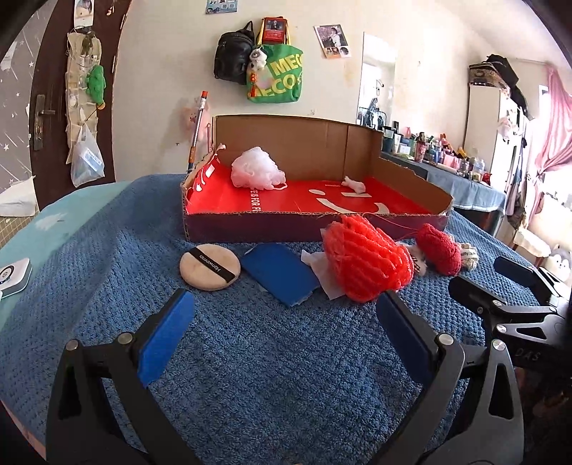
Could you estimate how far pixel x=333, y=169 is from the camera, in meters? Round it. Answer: Approx. 0.48 meters
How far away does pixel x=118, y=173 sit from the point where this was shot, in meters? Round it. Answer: Approx. 1.24 meters
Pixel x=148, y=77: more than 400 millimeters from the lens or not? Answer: Yes
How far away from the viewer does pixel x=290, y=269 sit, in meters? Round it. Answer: Approx. 0.19 meters
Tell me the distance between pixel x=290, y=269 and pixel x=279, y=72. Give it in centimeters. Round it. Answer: Approx. 123 centimeters
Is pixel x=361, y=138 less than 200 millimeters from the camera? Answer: No
